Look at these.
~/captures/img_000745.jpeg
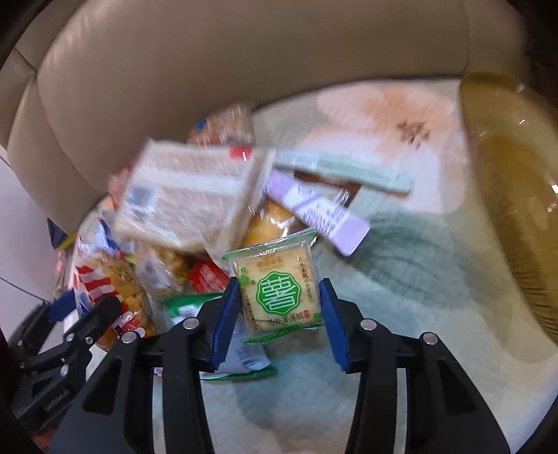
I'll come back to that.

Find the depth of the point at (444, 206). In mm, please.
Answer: 122
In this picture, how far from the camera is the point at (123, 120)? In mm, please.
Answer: 203
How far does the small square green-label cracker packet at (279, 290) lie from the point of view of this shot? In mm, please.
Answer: 110
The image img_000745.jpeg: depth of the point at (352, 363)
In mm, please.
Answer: 60
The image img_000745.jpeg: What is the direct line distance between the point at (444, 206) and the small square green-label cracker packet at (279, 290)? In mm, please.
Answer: 130
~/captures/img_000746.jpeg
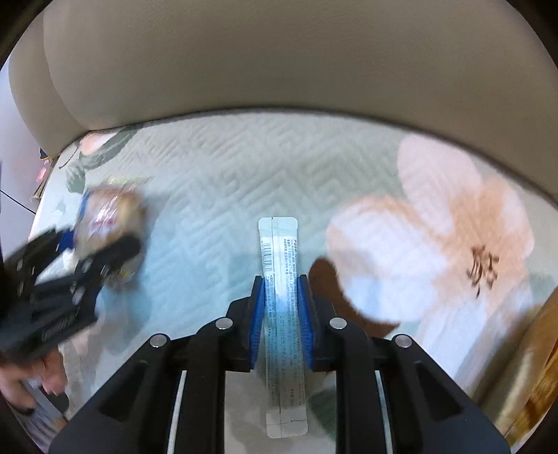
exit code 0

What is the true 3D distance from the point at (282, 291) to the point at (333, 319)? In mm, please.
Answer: 38
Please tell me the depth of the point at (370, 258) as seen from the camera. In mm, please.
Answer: 109
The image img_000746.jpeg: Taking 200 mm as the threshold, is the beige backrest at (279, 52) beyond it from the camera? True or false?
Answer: false
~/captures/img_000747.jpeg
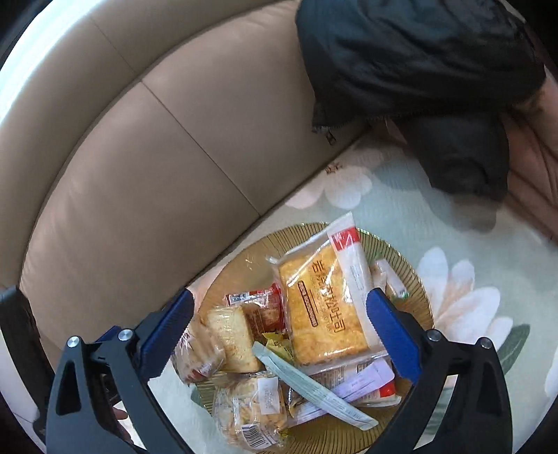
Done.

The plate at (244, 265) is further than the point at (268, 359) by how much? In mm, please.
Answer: 117
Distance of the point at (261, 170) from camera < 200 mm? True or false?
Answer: false
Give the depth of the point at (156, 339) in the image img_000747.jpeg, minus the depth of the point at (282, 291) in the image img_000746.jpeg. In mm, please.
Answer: -42
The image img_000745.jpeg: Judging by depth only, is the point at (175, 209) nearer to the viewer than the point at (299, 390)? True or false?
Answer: false
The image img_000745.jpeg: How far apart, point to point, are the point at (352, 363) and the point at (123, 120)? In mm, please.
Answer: 336
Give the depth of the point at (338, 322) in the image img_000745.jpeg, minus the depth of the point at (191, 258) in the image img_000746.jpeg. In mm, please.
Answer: -44
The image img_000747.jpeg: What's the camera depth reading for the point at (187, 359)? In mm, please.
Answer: 162
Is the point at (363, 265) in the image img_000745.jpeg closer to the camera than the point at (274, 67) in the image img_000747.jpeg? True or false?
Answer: true
